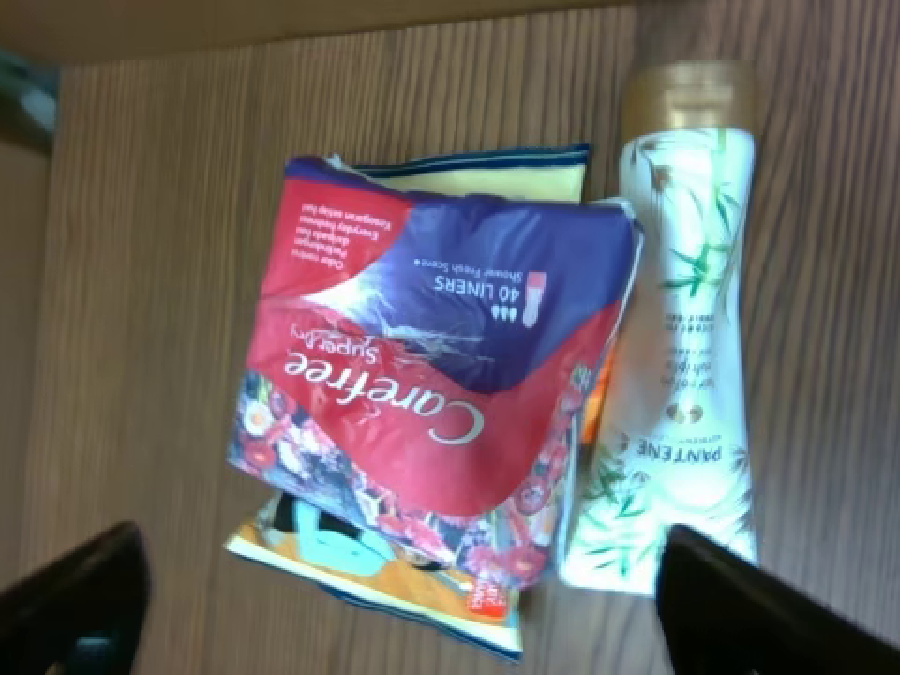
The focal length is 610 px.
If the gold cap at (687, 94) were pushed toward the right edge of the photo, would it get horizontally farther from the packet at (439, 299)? Yes
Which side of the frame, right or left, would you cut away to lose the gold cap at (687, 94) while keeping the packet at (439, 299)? Right
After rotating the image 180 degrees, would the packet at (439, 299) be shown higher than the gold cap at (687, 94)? Yes
